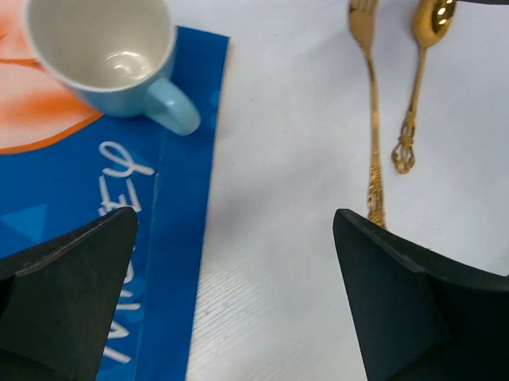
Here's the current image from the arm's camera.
Is the pixel column number of the light blue mug higher than that of the image's centre column?
Answer:
no
Should the gripper head right in the camera's view if it wants to get sideways closer to the light blue mug?
Answer:
no
